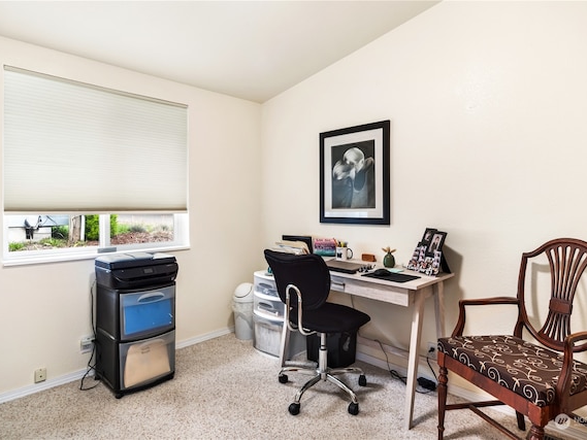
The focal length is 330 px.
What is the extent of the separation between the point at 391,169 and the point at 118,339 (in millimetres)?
2322

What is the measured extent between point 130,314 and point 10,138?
1.43 metres

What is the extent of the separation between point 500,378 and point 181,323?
102 inches

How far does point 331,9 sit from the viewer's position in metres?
2.26

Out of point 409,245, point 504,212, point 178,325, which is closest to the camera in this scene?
point 504,212

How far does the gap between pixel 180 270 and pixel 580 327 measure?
2.95 metres

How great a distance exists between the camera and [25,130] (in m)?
2.31

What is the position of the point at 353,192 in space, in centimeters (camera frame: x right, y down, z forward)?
(52, -24, 282)

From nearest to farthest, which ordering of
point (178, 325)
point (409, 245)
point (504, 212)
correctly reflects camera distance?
point (504, 212)
point (409, 245)
point (178, 325)

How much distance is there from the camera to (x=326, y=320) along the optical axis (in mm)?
2185

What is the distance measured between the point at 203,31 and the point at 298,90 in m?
1.15

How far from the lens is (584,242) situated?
5.54 ft

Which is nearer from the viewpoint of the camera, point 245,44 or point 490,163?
point 490,163

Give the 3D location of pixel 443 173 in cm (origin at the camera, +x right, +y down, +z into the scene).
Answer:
(106, -33, 231)

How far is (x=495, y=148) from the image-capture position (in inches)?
81.5

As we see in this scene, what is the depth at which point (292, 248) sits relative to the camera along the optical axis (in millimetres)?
2855

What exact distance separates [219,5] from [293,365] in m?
2.67

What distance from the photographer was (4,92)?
2230mm

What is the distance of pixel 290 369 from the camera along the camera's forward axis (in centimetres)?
241

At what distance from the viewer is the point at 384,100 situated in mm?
2618

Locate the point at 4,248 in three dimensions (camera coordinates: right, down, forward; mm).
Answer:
(-1982, 198, 2310)

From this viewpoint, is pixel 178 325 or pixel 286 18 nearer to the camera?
pixel 286 18

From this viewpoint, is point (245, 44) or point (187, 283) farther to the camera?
point (187, 283)
